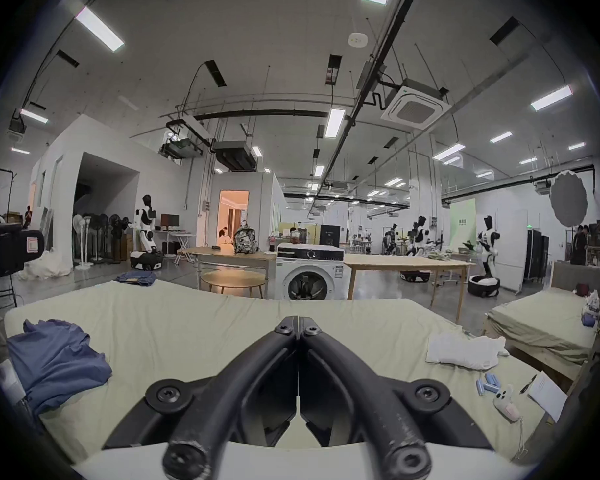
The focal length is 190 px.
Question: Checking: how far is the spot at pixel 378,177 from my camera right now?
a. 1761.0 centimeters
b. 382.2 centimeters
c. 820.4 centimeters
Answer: c.

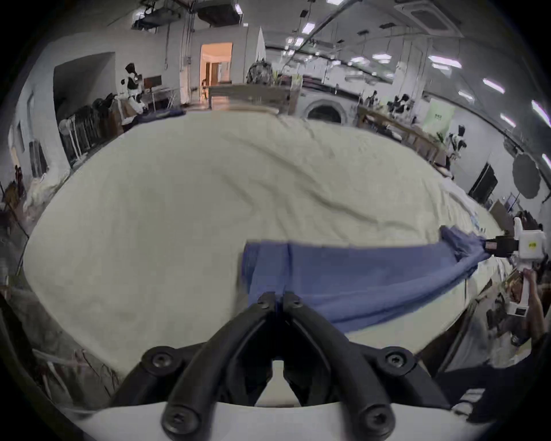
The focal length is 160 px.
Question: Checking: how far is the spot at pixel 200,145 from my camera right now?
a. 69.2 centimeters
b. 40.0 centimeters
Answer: b.

